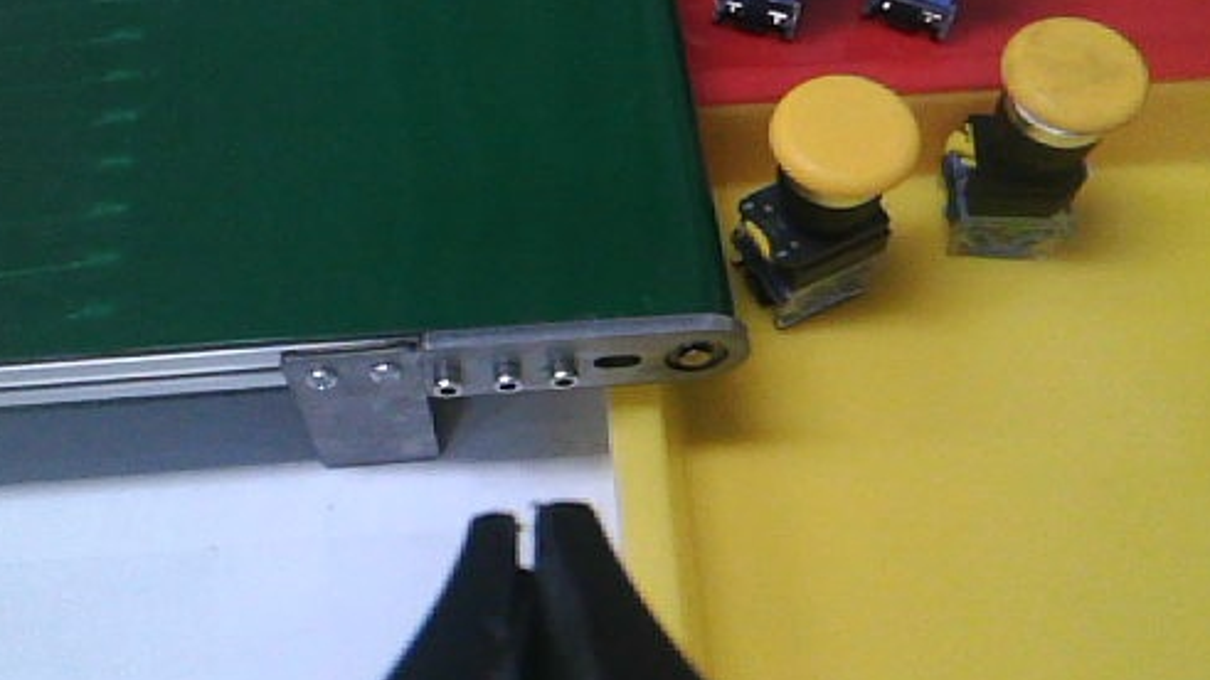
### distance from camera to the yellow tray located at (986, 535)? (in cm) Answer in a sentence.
In this image, the depth of the yellow tray located at (986, 535) is roughly 33.4 centimetres.

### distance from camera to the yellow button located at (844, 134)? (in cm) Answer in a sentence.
In this image, the depth of the yellow button located at (844, 134) is roughly 31.0 centimetres.

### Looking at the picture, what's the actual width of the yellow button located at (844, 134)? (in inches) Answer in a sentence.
For the yellow button located at (844, 134), the width is 1.4 inches.

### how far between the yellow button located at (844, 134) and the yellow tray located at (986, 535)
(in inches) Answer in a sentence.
The actual distance between the yellow button located at (844, 134) and the yellow tray located at (986, 535) is close to 4.7 inches.

